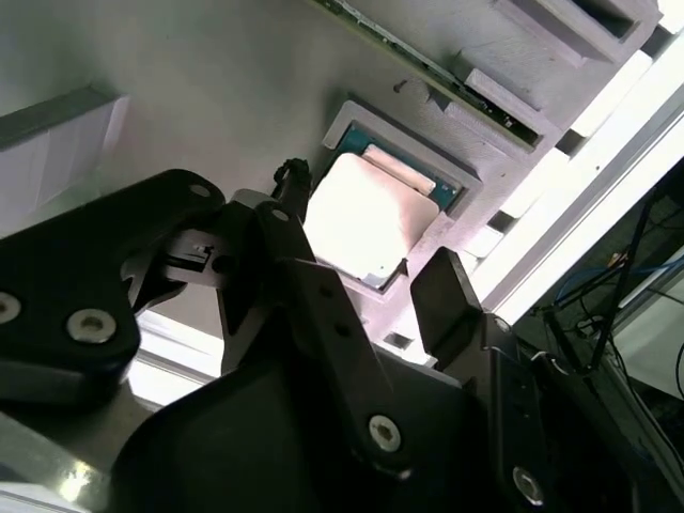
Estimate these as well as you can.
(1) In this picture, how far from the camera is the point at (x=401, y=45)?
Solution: Roughly 132 millimeters from the viewpoint.
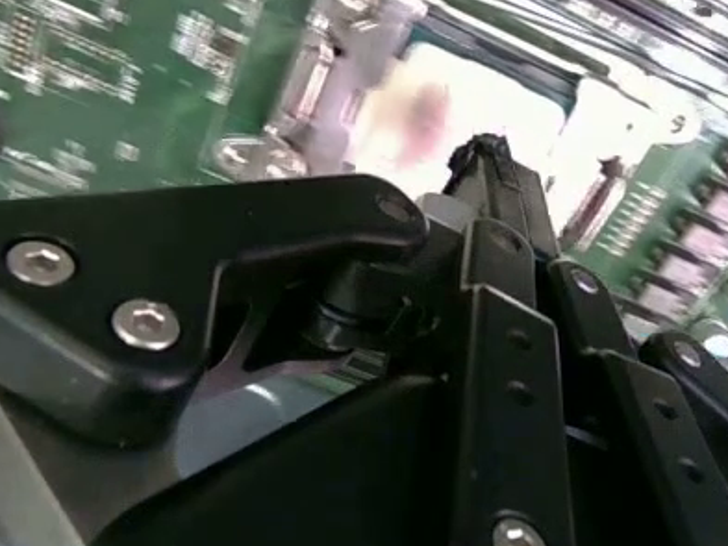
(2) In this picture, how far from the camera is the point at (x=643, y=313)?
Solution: Roughly 196 millimeters from the viewpoint.
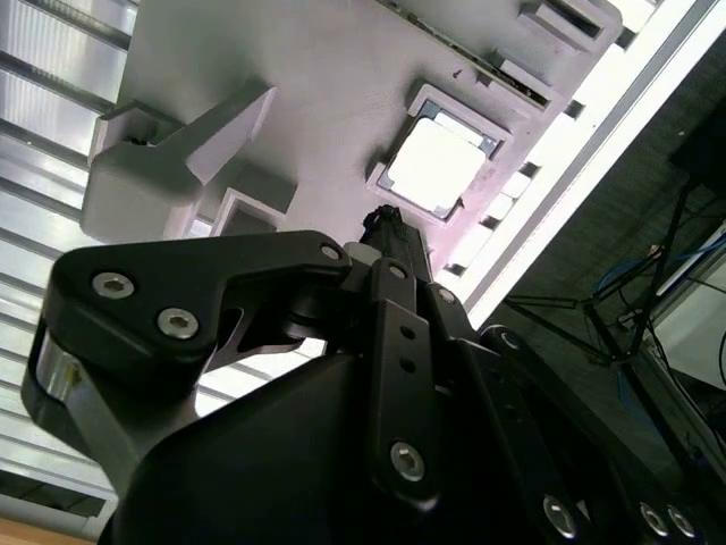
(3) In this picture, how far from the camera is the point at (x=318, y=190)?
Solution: Roughly 273 millimeters from the viewpoint.
